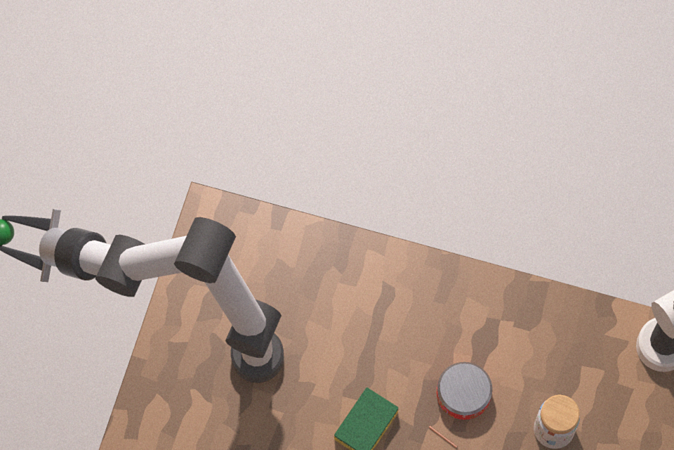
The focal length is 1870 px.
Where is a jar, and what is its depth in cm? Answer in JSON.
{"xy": [557, 422], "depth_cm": 279.7}
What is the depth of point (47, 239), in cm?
274.9
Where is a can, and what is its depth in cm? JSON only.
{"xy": [464, 390], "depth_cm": 287.9}
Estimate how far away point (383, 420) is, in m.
2.87
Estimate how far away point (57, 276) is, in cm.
388.2
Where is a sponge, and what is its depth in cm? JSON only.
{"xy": [366, 422], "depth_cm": 287.1}
